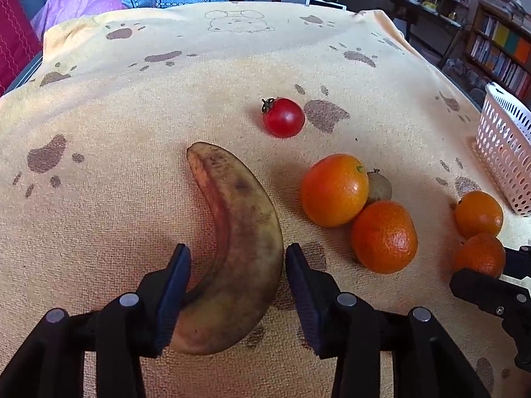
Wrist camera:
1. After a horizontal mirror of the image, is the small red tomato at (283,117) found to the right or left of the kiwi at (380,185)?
right
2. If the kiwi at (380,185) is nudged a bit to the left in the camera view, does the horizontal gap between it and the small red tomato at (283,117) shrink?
yes
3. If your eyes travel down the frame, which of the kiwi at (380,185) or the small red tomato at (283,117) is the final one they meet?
the kiwi
